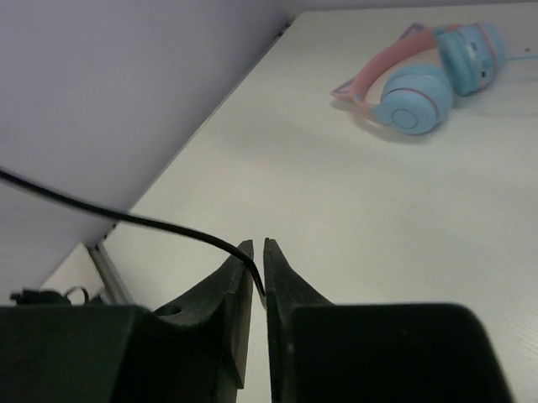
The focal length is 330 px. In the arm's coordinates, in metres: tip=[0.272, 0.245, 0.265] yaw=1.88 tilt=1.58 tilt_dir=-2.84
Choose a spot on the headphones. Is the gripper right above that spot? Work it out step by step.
Headphones: at (417, 96)
Spot straight below the gripper: (391, 368)
Offset right in the picture ≈ 0.112 m
Offset up in the picture ≈ 0.255 m
Picture right, in the arm's axes = (cos(yaw), sin(yaw)) = (cos(1.88), sin(1.88)) = (-0.304, 0.953)
Picture up, in the arm's axes = (-sin(yaw), cos(yaw)) = (-0.953, -0.304)
Move = offset right × picture right + offset up × picture up = 0.112 × (-0.304, 0.953) + 0.255 × (-0.953, -0.304) = (-0.277, 0.029) m
Target = tip + move = (0.272, 0.245) + (-0.277, 0.029) = (-0.005, 0.274) m
Length of the move = √((-0.277)² + 0.029²) = 0.279 m
Lined up (within 0.02 m)? 0.279 ≥ 0.02, so no
